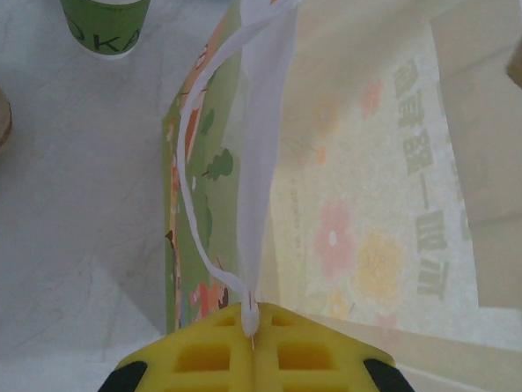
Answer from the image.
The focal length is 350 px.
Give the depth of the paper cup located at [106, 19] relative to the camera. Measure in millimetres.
274 millimetres

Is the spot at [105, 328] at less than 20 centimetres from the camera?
No

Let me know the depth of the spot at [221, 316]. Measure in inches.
3.2 inches

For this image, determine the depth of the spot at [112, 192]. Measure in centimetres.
31.9 centimetres

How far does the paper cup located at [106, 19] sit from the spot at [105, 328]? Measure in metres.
0.259 metres

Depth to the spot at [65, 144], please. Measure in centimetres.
31.1 centimetres

